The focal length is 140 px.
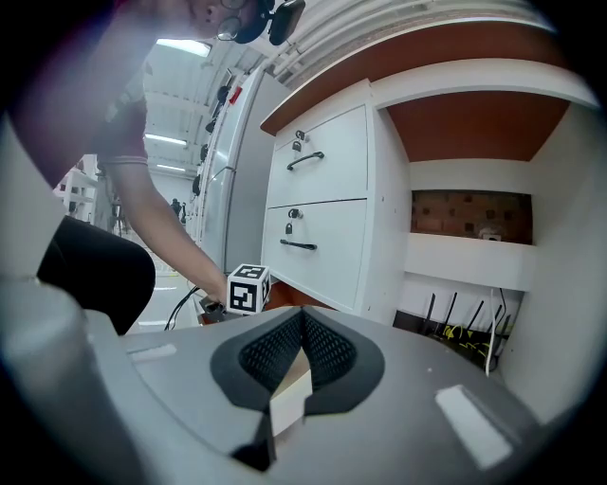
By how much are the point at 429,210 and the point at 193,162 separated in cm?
720.6

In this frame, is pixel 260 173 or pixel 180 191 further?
pixel 180 191

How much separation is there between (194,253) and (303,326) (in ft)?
0.806

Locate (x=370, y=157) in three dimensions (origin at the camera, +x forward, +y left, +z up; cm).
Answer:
(18.9, -10.0, 12.2)

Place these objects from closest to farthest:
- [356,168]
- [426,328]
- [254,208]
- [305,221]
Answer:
1. [356,168]
2. [305,221]
3. [426,328]
4. [254,208]

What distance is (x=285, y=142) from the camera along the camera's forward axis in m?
0.359

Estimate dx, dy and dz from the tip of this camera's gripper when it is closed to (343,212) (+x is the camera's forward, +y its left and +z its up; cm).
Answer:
(11.6, -7.1, 9.5)

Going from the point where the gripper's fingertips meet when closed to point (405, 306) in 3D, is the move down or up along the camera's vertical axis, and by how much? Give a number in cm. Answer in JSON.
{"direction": "down", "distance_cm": 20.7}

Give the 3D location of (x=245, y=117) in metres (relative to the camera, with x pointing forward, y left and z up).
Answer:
(0.639, 0.330, 0.683)

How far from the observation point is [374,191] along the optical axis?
0.613 feet

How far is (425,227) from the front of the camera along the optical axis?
18.89 inches

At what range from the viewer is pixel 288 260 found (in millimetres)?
321

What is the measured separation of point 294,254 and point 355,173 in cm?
19.6

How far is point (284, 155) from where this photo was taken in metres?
0.360

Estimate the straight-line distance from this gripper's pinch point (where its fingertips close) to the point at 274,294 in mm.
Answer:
404

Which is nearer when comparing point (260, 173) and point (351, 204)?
point (351, 204)

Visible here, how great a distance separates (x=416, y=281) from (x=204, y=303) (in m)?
0.642

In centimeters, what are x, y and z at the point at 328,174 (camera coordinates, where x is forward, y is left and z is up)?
(24.8, -4.5, 11.7)

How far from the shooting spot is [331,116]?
0.243m

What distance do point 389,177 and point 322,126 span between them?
174 mm

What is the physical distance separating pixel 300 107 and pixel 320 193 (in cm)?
25.1

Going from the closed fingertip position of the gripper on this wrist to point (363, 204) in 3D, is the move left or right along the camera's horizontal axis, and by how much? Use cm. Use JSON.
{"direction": "right", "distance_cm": 9.4}

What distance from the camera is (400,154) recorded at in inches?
12.36

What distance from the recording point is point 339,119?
0.229 m

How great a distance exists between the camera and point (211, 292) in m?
0.242

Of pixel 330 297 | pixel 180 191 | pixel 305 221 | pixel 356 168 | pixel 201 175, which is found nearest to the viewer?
pixel 356 168

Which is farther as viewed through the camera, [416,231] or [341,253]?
[416,231]
